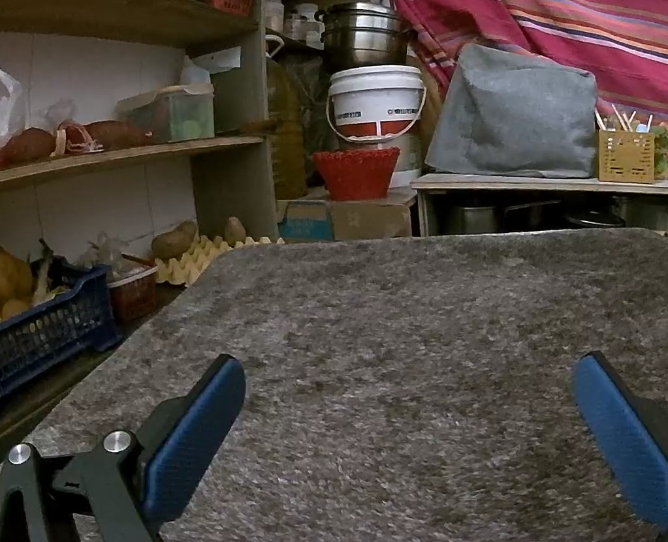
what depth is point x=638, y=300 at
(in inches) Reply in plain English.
Around 13.1 inches.

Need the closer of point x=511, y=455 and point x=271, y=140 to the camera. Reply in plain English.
Point x=511, y=455 is nearer the lens.

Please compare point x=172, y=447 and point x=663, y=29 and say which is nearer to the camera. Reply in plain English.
The closer one is point x=172, y=447.

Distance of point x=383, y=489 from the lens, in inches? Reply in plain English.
I'd estimate 7.7 inches.

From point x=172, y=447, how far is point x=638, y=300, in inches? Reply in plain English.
That's roughly 17.0 inches.

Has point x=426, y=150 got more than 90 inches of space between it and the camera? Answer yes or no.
No

